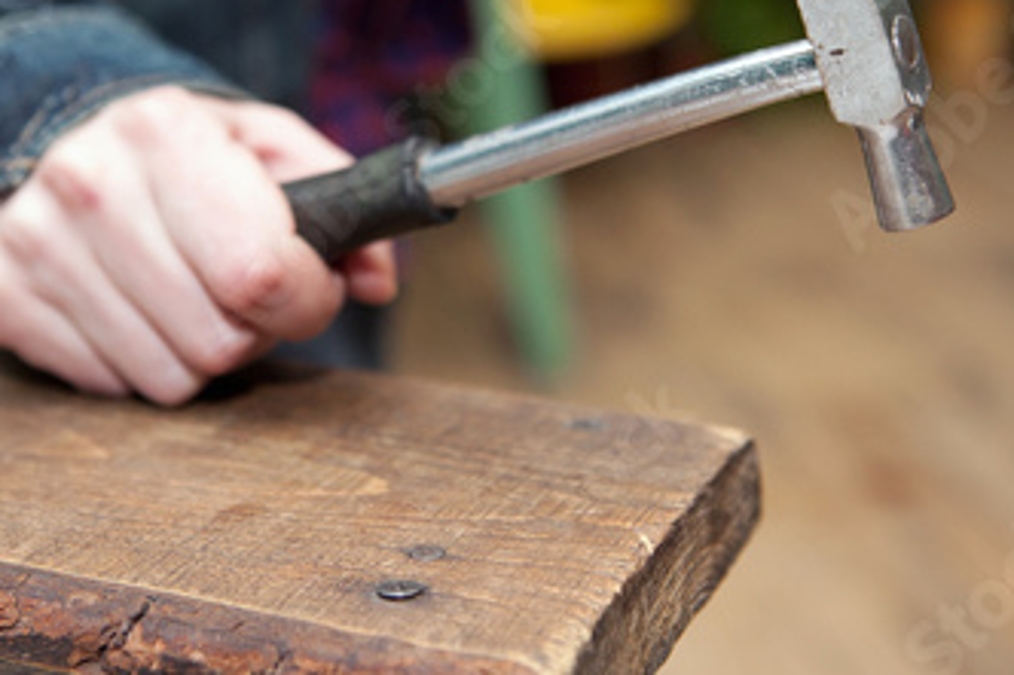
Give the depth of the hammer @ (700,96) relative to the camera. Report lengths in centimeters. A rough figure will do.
56 centimeters
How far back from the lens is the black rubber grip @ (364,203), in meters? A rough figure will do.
0.62 meters
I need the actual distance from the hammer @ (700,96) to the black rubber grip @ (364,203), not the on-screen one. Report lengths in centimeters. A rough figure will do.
10 centimeters
